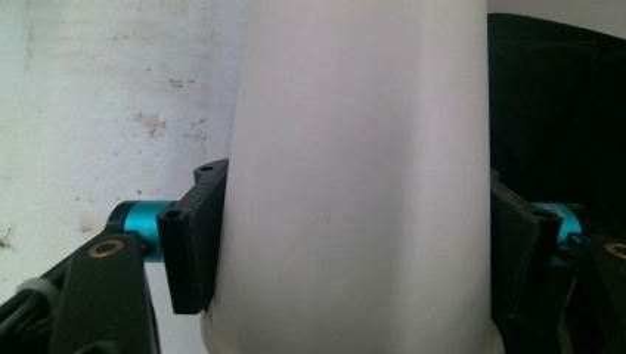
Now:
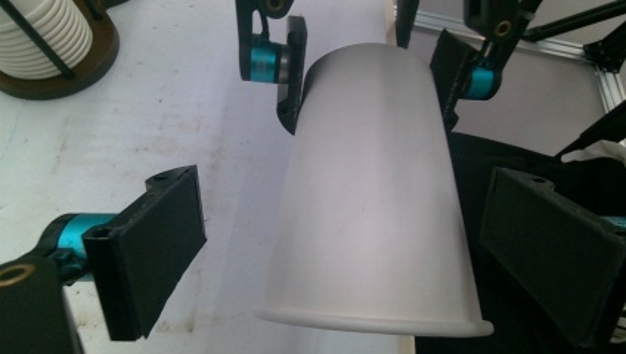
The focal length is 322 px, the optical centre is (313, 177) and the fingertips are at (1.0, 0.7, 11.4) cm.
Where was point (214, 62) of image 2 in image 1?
out of view
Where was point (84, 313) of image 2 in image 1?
[88, 219]
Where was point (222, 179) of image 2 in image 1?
[218, 71]
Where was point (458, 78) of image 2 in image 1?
out of view
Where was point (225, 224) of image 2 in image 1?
[225, 124]
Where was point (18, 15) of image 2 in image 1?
out of view
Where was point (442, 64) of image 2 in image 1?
out of view
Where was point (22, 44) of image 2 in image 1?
out of view
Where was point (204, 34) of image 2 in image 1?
out of view
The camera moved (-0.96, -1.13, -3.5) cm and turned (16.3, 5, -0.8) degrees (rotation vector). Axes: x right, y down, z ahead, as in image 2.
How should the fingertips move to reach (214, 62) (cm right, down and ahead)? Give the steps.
Same point in image 1: out of view, so can't triangulate
Depth ≈ 29.0 cm
Right of the camera = (x − centre x) × depth ÷ focal length = (214 − 313) × 29.0 ÷ 322 = -8.9 cm
Down from the camera = (y − centre y) × depth ÷ focal length = (62 − 177) × 29.0 ÷ 322 = -10.4 cm
From the fingertips = (right, down, depth) − fingertips = (-8.9, -10.4, 29.0) − (1.0, 0.7, 11.4) = (-9.9, -11.1, 17.6) cm
Between the fingers? no
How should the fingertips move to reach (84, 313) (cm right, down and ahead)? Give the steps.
Same point in image 1: (88, 219)
Lens distortion: small
With the camera's turn undone = (88, 219) rotated by (-16.3, -5, 0.8) degrees = (20, 322)
Disparity in x = 20 − 84 = -64 px
Pixels from centre = 20 − 313 = -293 px
Depth = (focal length × move right − pixels from centre × move ahead) ÷ disparity = (322 × (-0.96) − (-293) × (-3.5)) ÷ (-64) = (-309.12 − 1025.5) ÷ (-64) = -1334.62 ÷ (-64) = 20.9 cm
Right of the camera ≈ -15.0 cm
Down from the camera ≈ 9.0 cm
From the fingertips = (right, down, depth) − fingertips = (-15.0, 9.0, 20.9) − (1.0, 0.7, 11.4) = (-16.0, 8.3, 9.5) cm
Between the fingers? no
